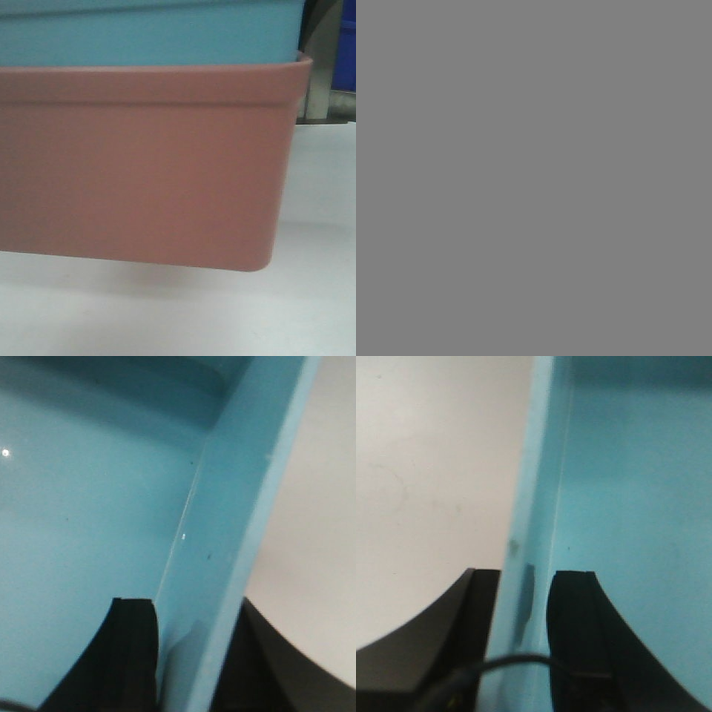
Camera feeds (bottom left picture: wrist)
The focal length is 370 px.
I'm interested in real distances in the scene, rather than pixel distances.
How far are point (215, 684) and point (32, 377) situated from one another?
0.17 meters

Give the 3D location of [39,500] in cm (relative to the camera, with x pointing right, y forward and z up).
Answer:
(-6.8, 17.9, 1.7)

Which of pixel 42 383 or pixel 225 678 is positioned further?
pixel 42 383

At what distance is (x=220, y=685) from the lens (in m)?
0.08

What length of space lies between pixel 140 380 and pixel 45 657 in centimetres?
14.8

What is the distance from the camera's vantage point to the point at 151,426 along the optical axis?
187 mm

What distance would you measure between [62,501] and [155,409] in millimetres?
67

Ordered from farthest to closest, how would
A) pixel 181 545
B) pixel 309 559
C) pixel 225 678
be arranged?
pixel 309 559 > pixel 181 545 > pixel 225 678

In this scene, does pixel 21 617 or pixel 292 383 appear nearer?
pixel 292 383

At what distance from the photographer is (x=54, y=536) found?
0.18 metres

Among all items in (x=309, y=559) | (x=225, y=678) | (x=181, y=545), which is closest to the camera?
(x=225, y=678)

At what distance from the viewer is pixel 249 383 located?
5.52 inches

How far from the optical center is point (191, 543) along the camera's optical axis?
0.16m

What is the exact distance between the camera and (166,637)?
5.11 inches

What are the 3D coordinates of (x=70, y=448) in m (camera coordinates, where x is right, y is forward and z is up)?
(-0.054, 0.181, 0.043)

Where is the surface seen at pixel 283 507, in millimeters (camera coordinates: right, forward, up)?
(67, 231, 17)

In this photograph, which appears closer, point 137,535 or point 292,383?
point 292,383

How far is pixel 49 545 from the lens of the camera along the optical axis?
0.593 ft

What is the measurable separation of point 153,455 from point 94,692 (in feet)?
0.45

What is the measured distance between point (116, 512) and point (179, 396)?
2.69 inches

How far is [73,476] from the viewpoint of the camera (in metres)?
0.18

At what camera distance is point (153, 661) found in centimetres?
8.3
